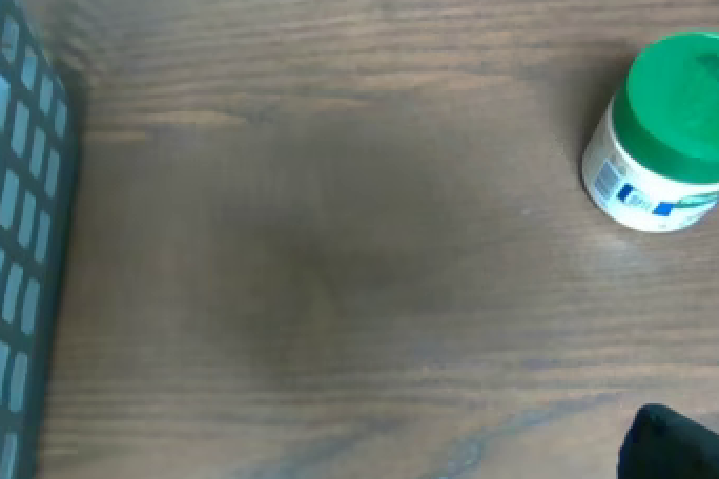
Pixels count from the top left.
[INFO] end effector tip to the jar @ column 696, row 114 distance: 27.0 cm
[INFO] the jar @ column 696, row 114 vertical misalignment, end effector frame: 2.2 cm down
